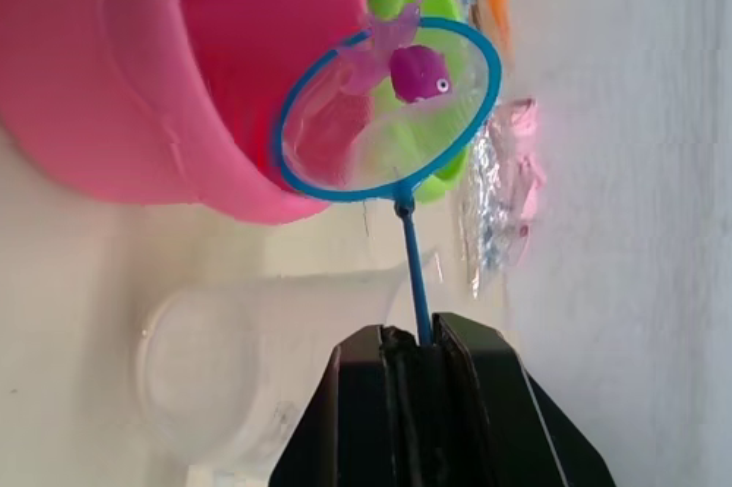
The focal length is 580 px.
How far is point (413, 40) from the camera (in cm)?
16.9
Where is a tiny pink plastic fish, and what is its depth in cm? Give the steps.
Position in the image: (415, 66)
Edge pixels: (348, 76), (428, 47)
Span in the image = sqrt((428 - 348)^2 + (76 - 47)^2) = 85 px
Real span ≈ 2.4 cm
Depth = focal length * real span / span in the image = 580 * 2.4 / 85 = 16.4 cm
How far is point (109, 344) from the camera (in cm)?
20.2
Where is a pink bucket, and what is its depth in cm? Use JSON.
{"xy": [138, 73], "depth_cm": 12.9}
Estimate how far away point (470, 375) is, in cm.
7.0
